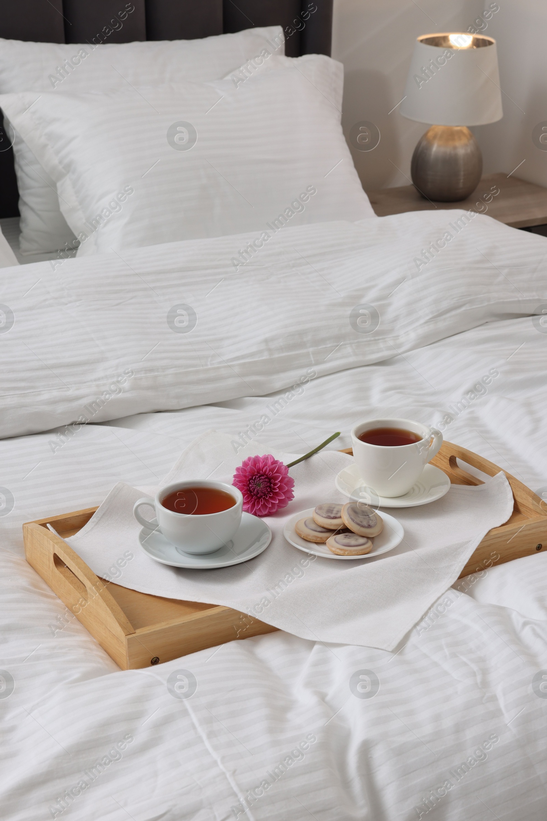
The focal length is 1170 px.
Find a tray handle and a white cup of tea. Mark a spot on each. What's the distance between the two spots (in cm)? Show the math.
Tray handle: at (74, 580), depth ≈ 125.6 cm
White cup of tea: at (194, 515), depth ≈ 123.3 cm
Gap in the image plane ≈ 15.0 cm
Depth gap = 125.6 − 123.3 = 2.3 cm
Total distance = √(gap in the image plane² + depth gap²) = √(15.0² + 2.3²) = 15.2 cm
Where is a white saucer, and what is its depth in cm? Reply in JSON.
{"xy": [221, 557], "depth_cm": 125.9}
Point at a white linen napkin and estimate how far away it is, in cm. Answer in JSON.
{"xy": [306, 575], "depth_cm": 125.4}
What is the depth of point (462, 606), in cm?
122.8
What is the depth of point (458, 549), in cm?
129.0
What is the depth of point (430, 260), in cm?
195.6
